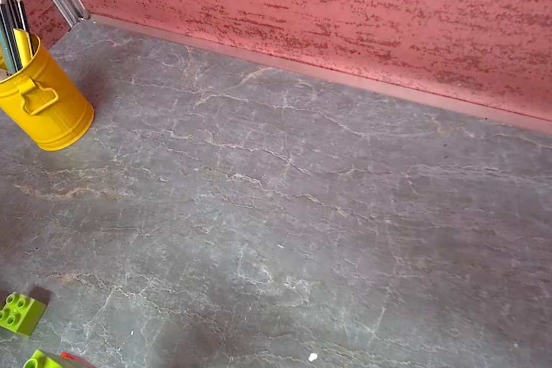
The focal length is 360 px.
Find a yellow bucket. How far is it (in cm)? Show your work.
Position in the image: (40, 98)
Endpoints: (15, 121), (67, 77)
Apparent span = sqrt((67 - 15)^2 + (121 - 77)^2) = 68 px
Actual span ≈ 8.5 cm
Distance = focal length * actual span / apparent span = 360 * 8.5 / 68 = 45.0 cm
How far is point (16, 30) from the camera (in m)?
0.436
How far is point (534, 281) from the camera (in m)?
0.288
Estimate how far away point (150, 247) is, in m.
0.392
